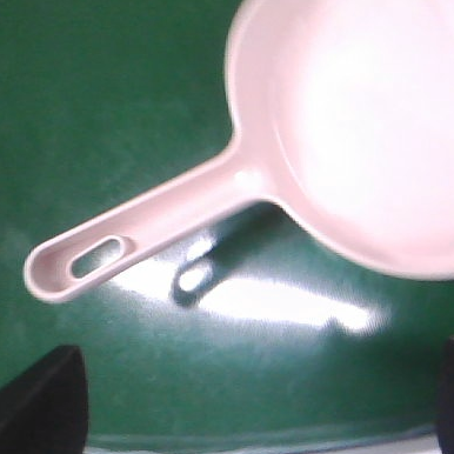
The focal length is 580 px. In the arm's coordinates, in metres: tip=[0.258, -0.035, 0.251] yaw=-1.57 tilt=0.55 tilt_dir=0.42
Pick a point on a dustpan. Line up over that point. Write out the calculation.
Dustpan: pixel (421, 119)
Spot straight below the gripper: (347, 330)
Error right in the image ≈ 0.045 m
Error up in the image ≈ 0.125 m
Image right, in the arm's axes = (cos(yaw), sin(yaw)) = (cos(-1.57), sin(-1.57)) = (0.001, -1.000)
Image up, in the arm's axes = (-sin(yaw), cos(yaw)) = (1.000, 0.001)
Move = error right × image right + error up × image up = 0.045 × (0.001, -1.000) + 0.125 × (1.000, 0.001) = (0.125, -0.045) m
Target = tip + move = (0.258, -0.035) + (0.125, -0.045) = (0.383, -0.080) m
Length of the move = √(0.125² + (-0.045)²) = 0.133 m
Already lined up (within 0.02 m)? 0.133 ≥ 0.02, so no
